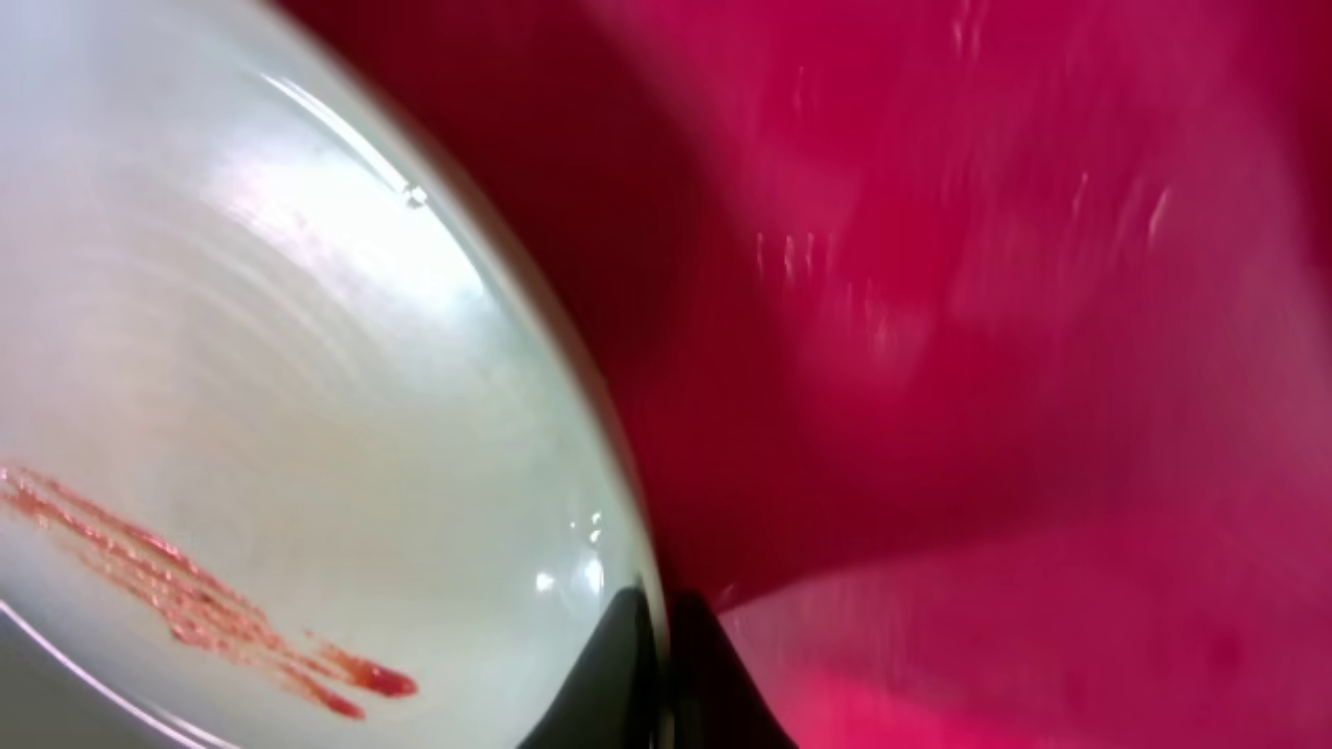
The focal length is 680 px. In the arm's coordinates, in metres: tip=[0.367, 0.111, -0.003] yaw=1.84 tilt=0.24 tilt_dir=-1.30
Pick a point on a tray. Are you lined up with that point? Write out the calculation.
Tray: pixel (1000, 313)
Where the gripper would land: (674, 573)
Offset right in the picture ≈ 0.037 m
Offset up in the picture ≈ 0.046 m
Picture right, in the arm's axes = (cos(yaw), sin(yaw)) = (cos(1.84), sin(1.84)) = (-0.266, 0.964)
Picture up, in the arm's axes = (-sin(yaw), cos(yaw)) = (-0.964, -0.266)
Move = offset right × picture right + offset up × picture up = 0.037 × (-0.266, 0.964) + 0.046 × (-0.964, -0.266) = (-0.054, 0.023) m
Target = tip + move = (0.367, 0.111) + (-0.054, 0.023) = (0.313, 0.134) m
Length of the move = √((-0.054)² + 0.023²) = 0.059 m
Lined up (within 0.02 m)? 0.059 ≥ 0.02, so no
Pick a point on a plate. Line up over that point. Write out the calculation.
Plate: pixel (248, 417)
Where the gripper would land: (674, 573)
Offset right in the picture ≈ -0.069 m
Offset up in the picture ≈ 0.019 m
Picture right, in the arm's axes = (cos(yaw), sin(yaw)) = (cos(1.84), sin(1.84)) = (-0.266, 0.964)
Picture up, in the arm's axes = (-sin(yaw), cos(yaw)) = (-0.964, -0.266)
Move = offset right × picture right + offset up × picture up = -0.069 × (-0.266, 0.964) + 0.019 × (-0.964, -0.266) = (0.000, -0.072) m
Target = tip + move = (0.367, 0.111) + (0.000, -0.072) = (0.367, 0.039) m
Length of the move = √(0.000² + (-0.072)²) = 0.072 m
Lined up before the move (within 0.02 m)? 0.072 ≥ 0.02, so no
